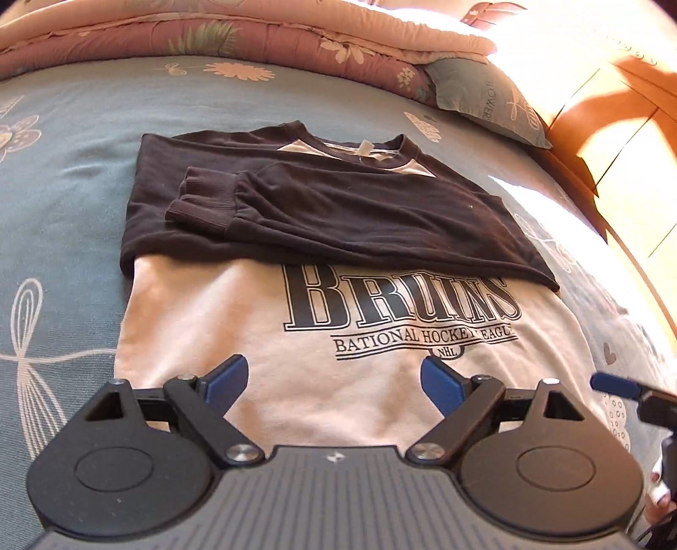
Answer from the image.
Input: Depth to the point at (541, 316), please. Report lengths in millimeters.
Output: about 281 mm
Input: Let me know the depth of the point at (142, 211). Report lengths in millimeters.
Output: about 195 mm
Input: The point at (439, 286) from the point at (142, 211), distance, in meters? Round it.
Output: about 0.24 m
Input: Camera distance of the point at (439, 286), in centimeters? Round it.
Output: about 25 cm
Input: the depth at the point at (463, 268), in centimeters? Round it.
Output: about 27 cm
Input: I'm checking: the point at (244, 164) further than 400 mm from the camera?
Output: no
